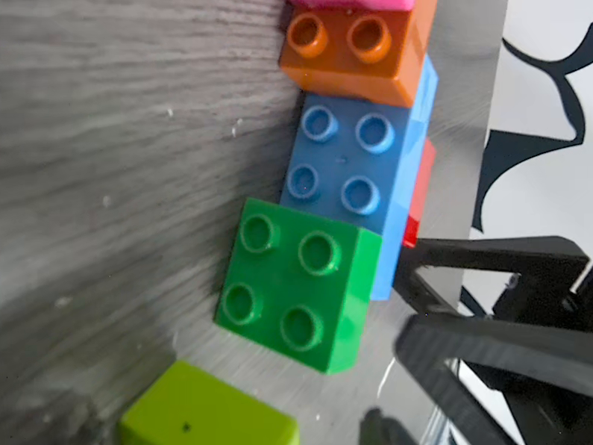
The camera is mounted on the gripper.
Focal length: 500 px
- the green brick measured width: 0.033 m
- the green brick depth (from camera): 0.114 m
